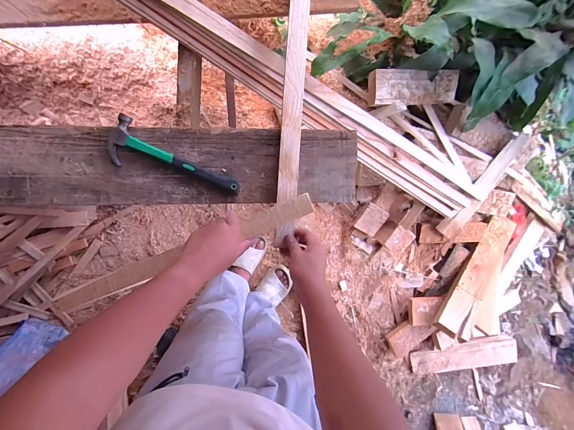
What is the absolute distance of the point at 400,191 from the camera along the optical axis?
1135mm

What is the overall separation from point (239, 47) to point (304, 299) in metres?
0.52

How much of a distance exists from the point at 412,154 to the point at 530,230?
99.0 centimetres

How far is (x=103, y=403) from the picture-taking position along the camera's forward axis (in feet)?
0.97

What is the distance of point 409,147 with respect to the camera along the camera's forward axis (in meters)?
0.99

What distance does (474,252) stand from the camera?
4.401 feet

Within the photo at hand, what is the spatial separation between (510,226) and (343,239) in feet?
2.84

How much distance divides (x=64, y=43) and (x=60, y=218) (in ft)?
2.03

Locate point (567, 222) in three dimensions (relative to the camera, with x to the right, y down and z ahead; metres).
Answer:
(1.702, 0.044, 1.730)

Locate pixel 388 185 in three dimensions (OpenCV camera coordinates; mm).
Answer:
(415, -121, 1161)

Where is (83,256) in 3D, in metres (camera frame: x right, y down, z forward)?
(-0.842, 0.171, 1.179)

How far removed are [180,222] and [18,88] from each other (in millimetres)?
644

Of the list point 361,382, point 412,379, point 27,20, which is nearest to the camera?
point 361,382

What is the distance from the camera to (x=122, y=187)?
56.6 centimetres

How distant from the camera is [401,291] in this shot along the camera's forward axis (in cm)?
130.9

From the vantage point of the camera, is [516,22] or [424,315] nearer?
[516,22]

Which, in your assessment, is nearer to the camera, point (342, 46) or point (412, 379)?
point (342, 46)

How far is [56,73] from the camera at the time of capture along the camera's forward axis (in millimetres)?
861

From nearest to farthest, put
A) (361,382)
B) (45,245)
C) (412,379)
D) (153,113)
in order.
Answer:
(361,382) < (153,113) < (45,245) < (412,379)

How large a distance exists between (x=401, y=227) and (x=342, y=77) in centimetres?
64.6

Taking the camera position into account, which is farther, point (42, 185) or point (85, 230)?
point (85, 230)

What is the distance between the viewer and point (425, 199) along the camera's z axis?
3.654 ft

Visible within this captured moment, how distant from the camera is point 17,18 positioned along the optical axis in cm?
51.7
